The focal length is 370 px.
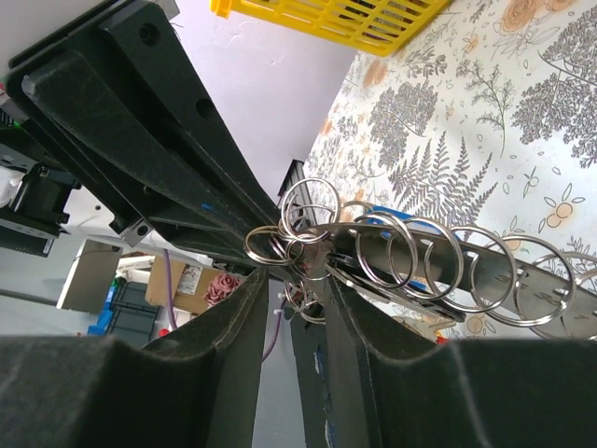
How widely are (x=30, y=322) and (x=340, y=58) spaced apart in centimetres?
281.7

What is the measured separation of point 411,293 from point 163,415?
11.5 cm

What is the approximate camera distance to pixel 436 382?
1.50 inches

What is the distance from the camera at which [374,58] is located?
0.563 metres

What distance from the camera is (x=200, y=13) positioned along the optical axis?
639 mm

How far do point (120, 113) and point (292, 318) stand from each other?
0.481 m

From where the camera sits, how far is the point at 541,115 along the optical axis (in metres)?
0.246

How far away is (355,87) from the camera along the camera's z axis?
601mm

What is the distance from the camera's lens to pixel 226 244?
0.581ft

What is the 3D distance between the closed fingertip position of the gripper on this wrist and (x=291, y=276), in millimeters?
8

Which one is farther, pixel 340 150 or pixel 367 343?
pixel 340 150

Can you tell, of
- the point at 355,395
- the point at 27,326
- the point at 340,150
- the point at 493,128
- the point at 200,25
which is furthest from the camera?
the point at 27,326

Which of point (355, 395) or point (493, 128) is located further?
point (493, 128)

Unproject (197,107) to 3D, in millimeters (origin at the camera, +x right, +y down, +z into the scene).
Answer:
(-42, -50, 151)

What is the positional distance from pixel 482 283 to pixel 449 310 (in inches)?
0.68

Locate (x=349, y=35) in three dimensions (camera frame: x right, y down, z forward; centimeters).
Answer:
(6.4, -24.4, 46.0)

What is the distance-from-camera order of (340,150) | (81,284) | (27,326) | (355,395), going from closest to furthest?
(355,395)
(340,150)
(81,284)
(27,326)

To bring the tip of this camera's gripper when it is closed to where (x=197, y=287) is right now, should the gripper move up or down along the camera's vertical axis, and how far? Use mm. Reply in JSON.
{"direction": "down", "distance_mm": 159}

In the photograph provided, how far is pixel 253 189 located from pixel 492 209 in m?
0.192

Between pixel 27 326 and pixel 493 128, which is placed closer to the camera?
pixel 493 128

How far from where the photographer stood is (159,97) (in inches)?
5.53

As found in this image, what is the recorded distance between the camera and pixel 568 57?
24.0 centimetres

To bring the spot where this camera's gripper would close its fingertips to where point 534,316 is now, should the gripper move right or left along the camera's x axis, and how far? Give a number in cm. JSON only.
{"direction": "right", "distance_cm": 9.3}

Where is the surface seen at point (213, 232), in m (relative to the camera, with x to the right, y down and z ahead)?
(-0.042, 0.002, 0.181)

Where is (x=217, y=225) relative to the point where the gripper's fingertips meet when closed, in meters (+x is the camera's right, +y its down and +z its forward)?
(-0.033, -0.020, 0.007)

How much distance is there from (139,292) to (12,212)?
8.233ft

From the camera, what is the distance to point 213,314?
0.095 m
